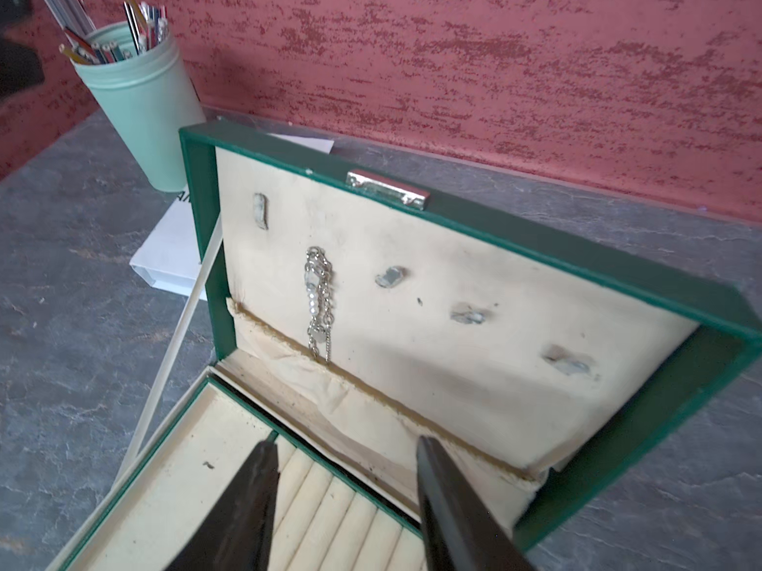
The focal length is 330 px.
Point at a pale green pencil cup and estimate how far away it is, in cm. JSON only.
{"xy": [140, 88], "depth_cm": 34.9}
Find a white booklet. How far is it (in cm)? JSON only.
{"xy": [167, 263], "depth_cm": 33.1}
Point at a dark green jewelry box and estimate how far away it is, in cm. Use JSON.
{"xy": [728, 339], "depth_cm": 9.7}
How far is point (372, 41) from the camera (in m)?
0.412
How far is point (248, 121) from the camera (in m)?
0.537
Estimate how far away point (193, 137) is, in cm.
16.7
